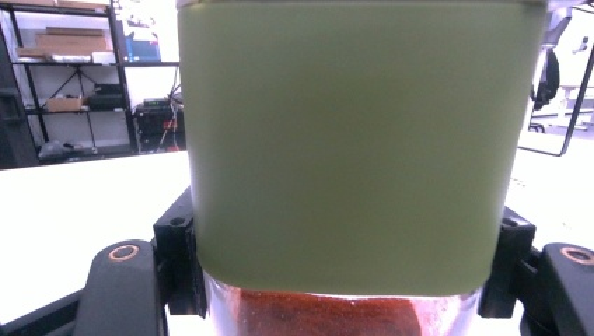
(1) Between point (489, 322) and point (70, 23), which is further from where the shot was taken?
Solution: Point (70, 23).
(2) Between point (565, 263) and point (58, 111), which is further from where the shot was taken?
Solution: Point (58, 111).
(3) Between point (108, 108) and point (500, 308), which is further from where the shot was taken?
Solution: Point (108, 108).
